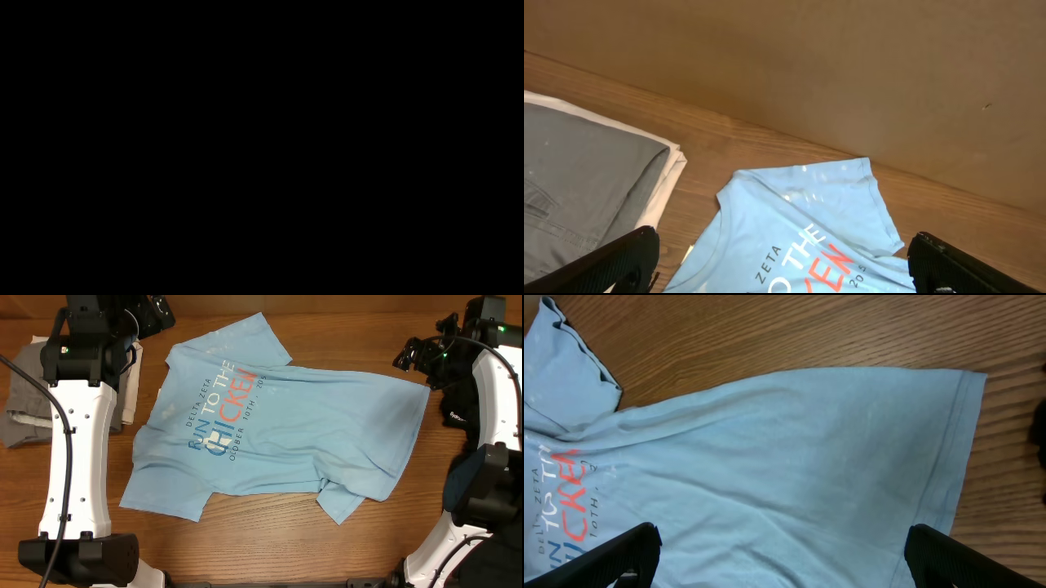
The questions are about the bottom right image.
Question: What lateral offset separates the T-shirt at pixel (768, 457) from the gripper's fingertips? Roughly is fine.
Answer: left: 16 millimetres

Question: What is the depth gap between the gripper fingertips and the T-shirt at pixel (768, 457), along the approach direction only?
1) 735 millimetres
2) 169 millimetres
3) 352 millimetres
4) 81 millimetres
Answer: 2) 169 millimetres

